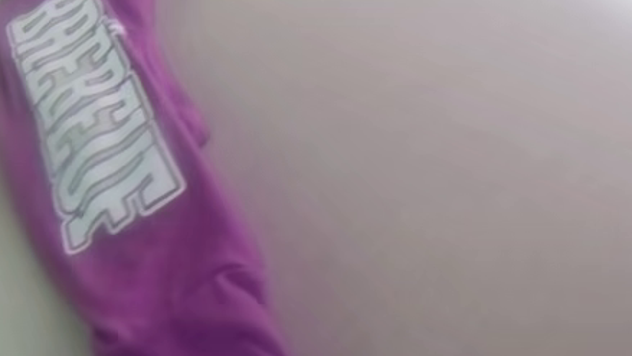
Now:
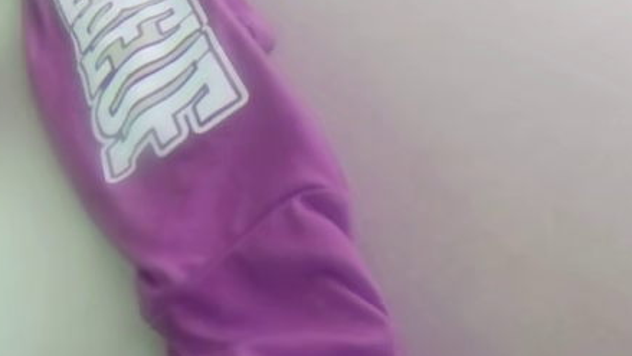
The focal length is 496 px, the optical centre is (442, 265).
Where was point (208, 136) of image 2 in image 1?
[151, 218]
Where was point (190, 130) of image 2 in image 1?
[137, 213]
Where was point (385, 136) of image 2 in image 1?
[296, 222]
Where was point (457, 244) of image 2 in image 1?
[353, 313]
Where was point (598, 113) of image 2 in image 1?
[479, 197]
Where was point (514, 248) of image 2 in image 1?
[402, 316]
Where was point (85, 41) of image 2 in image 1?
[48, 122]
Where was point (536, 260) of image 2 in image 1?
[420, 326]
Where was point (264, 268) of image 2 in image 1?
[195, 331]
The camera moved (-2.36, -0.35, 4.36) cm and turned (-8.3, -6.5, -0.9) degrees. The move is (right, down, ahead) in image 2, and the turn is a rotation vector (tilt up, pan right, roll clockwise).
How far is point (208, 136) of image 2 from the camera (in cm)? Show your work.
In image 1: (151, 218)
Lens distortion: too large to triangulate
Depth by eye ~ 20.9 cm
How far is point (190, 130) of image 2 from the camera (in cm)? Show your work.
In image 1: (137, 213)
Lens distortion: too large to triangulate
Depth by eye ~ 21.0 cm
